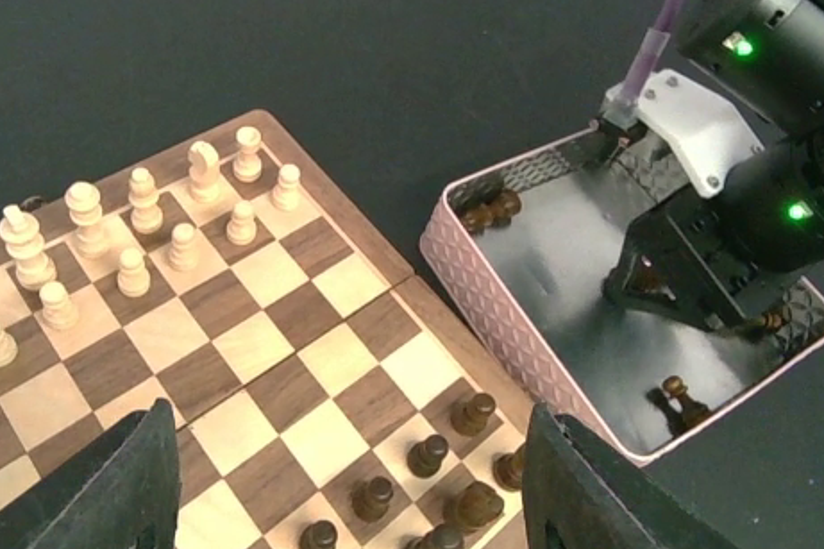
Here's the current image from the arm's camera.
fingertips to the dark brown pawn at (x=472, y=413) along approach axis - 17.7 cm.
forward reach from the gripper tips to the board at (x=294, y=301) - 23.1 cm.
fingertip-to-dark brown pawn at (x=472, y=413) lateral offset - 5.3 cm to the right.
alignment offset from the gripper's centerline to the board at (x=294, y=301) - 3.3 cm to the left, 12.7 cm down.
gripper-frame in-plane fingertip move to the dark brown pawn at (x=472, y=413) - 5.3 cm to the right, 15.2 cm down.
